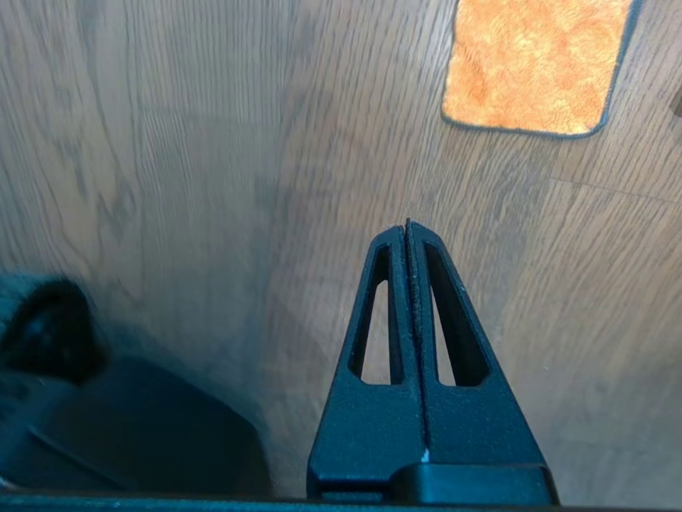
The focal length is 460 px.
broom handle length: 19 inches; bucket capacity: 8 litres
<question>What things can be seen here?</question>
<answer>I can see a black gripper, an orange cloth with a dark border, a wood-grain surface and a blurry dark object.</answer>
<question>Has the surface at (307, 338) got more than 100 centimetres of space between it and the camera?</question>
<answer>no</answer>
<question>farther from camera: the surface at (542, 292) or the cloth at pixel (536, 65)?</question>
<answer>the surface at (542, 292)</answer>
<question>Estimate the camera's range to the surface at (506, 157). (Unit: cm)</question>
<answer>39.8 centimetres</answer>
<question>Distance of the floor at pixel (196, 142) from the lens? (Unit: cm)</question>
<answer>42.2 centimetres</answer>
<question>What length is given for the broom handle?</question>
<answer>The broom handle's length is given as 19 inches.</answer>
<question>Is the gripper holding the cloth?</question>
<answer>No, the gripper is closed and the cloth is lying away from it.</answer>
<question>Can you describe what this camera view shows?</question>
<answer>The view looks down on a brown wood-grain surface, with a closed black gripper pointing into the scene from the bottom. An orange cloth with a dark edge lies near the top right. A blurry dark object fills the lower left corner.</answer>
